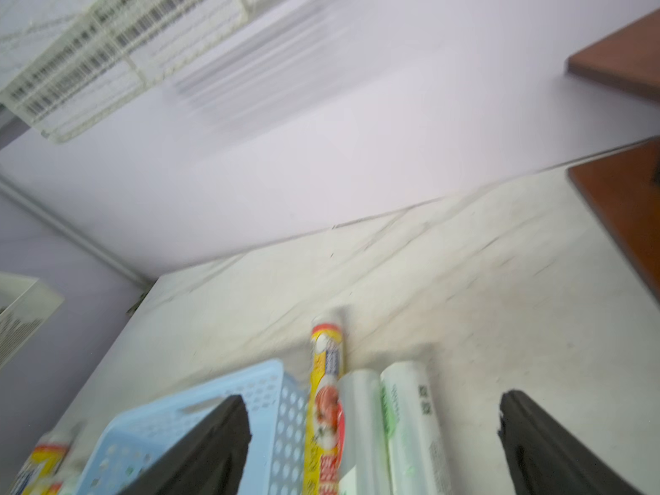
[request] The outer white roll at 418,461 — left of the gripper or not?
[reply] No
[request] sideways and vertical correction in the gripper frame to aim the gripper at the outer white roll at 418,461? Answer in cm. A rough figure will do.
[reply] You'd move 4 centimeters to the right and 18 centimeters down.
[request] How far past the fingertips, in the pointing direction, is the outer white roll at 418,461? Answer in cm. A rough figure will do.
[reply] About 8 centimeters along the axis.
